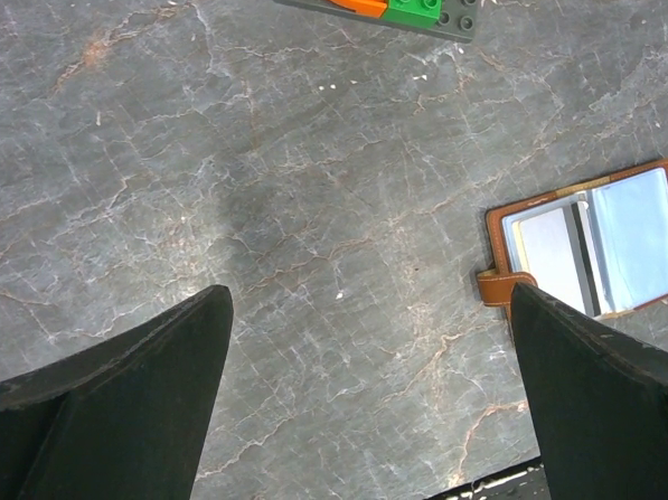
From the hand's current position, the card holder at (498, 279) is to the right.
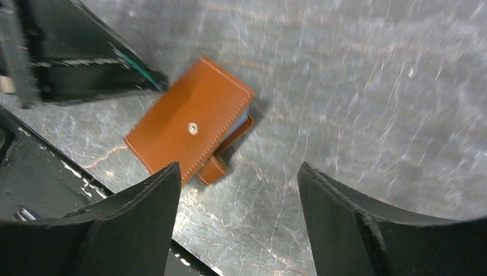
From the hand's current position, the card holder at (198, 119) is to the left.
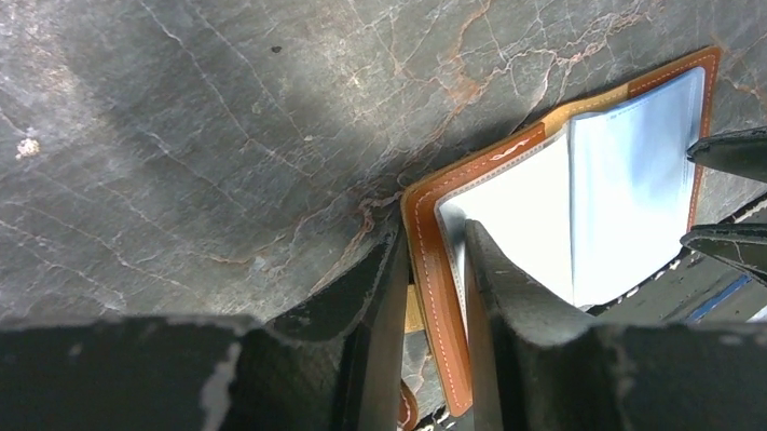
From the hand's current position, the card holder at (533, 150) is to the right.
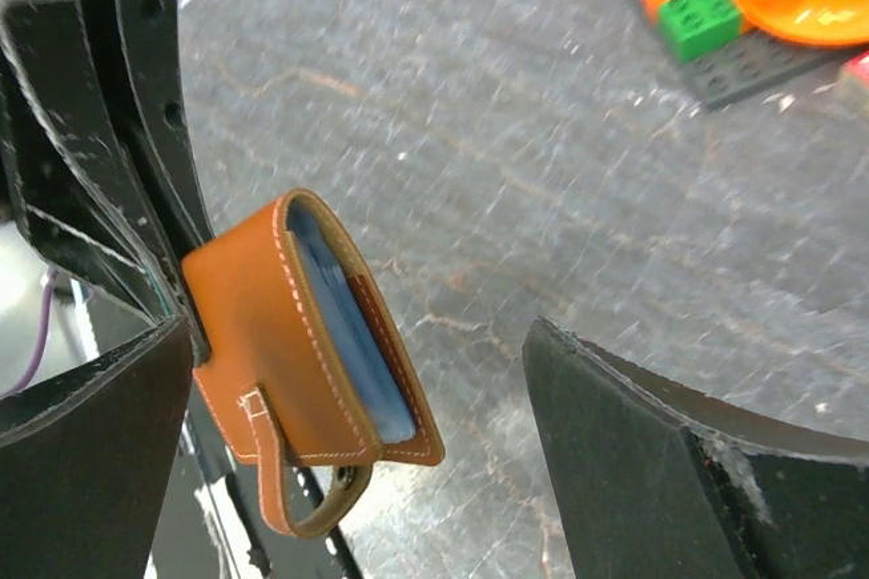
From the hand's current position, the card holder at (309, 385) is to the left.
